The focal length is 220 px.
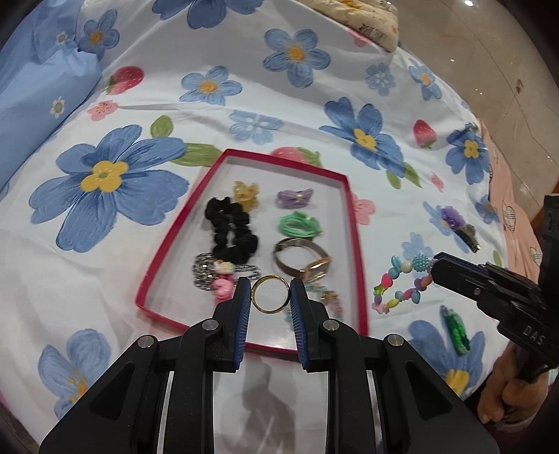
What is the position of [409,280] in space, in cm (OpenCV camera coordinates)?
(20.5, 7.4, 26.3)

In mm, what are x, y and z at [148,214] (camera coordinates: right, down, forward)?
(-148, -19, 236)

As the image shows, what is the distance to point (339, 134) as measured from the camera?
48.4 cm

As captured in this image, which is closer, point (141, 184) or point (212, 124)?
point (141, 184)

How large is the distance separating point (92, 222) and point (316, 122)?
511mm

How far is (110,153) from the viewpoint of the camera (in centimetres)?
28.1

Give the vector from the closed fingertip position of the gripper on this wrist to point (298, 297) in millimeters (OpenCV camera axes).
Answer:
(14, -2, -31)

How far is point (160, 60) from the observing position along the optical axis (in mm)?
359

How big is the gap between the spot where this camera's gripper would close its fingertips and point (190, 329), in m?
0.064

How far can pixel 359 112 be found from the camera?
1.694 feet

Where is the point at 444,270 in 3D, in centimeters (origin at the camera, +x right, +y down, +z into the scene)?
(12.0, 2.8, 11.0)

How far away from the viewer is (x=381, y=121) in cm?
53.5

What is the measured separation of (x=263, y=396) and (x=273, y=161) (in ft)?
1.077

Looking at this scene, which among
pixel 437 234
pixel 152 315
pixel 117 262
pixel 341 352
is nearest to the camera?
pixel 341 352

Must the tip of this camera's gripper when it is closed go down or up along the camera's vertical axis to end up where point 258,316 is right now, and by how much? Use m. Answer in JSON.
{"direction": "down", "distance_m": 0.049}

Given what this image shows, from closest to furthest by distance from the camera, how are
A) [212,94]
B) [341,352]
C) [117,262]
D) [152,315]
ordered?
[341,352] < [152,315] < [117,262] < [212,94]

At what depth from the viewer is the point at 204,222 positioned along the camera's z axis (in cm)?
25.8

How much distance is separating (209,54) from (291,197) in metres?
0.422

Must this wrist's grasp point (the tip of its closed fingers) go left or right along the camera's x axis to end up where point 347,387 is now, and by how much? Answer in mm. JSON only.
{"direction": "right", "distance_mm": 23}

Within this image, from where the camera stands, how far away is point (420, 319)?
0.694ft

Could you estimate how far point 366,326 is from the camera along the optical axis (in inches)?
7.00

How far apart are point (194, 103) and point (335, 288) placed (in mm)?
442

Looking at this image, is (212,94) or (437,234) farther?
(212,94)

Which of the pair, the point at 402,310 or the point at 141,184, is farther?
the point at 141,184

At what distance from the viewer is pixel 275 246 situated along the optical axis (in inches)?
9.67

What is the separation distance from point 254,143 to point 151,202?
0.786 ft

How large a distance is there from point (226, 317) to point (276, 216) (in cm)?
21.4
